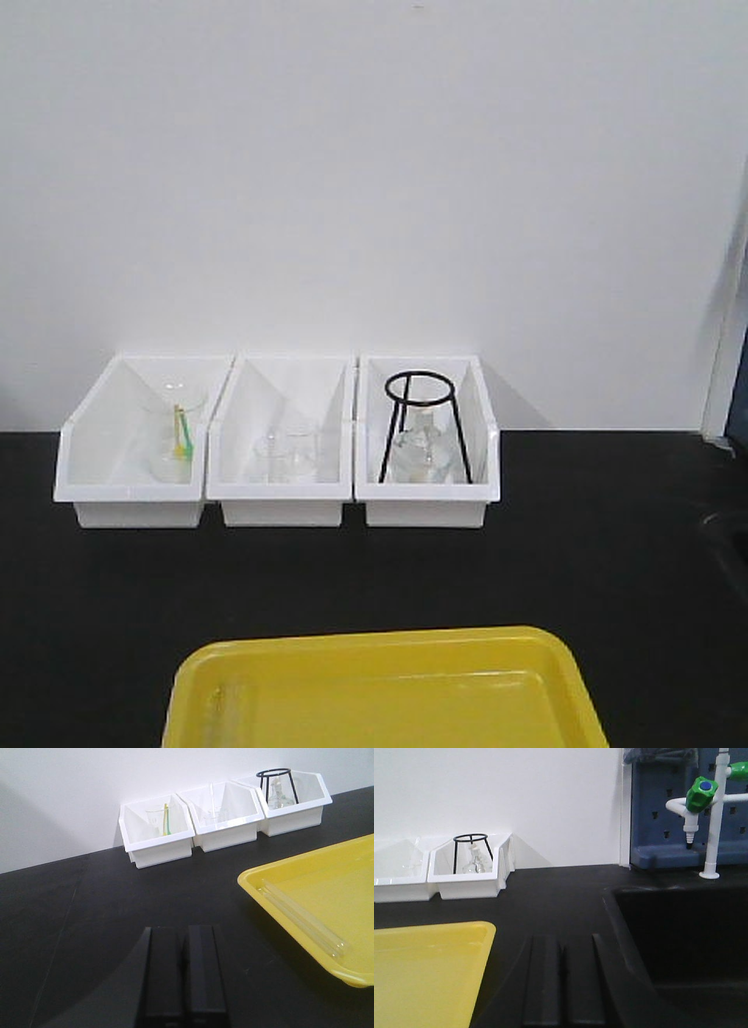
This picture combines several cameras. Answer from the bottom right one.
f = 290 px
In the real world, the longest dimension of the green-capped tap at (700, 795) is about 7.2 cm.
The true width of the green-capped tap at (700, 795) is 4.5 cm.
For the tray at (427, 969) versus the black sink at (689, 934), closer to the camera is the tray.
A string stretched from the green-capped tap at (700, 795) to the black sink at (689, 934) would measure 34.5 cm.
